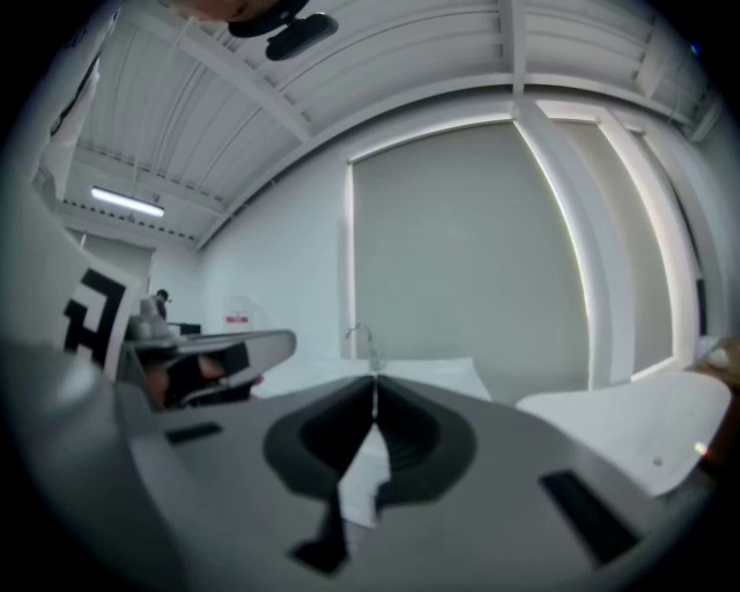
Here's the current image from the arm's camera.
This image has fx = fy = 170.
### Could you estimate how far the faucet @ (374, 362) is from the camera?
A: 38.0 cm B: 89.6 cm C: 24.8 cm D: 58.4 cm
B

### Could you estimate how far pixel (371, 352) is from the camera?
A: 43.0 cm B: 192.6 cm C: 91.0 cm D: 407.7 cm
C

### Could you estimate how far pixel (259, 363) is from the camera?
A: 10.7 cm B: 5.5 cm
A

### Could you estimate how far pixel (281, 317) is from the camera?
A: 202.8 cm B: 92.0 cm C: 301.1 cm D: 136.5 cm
D

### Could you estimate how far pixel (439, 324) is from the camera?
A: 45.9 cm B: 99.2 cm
B

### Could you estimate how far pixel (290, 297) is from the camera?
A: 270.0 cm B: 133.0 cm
B

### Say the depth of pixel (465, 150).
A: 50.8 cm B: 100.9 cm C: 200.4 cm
B

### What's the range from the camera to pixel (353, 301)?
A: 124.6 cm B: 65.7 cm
A

